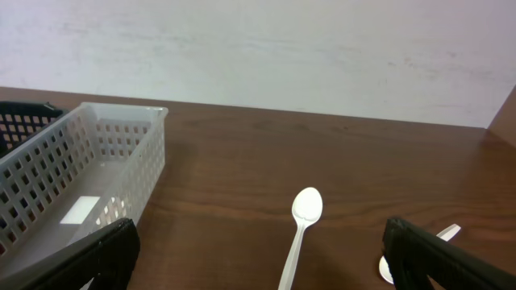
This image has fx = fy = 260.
The gripper should point straight at the white plastic utensil handle seen at 291,264. How far must it move in each in-plane direction? Report lengths in m. Answer in a sentence. Answer: It needs 0.037 m right and 0.160 m down.
How deep is the white plastic utensil handle seen at 291,264 relative to the fingertips, in the gripper's pointing direction? Report lengths in m. Tell me briefly. Answer: 0.127 m along the approach axis.
How far apart are the fingertips and the white spoon seen at 452,229? Report lengths in m. Tell me briefly. Answer: About 0.357 m straight-line.
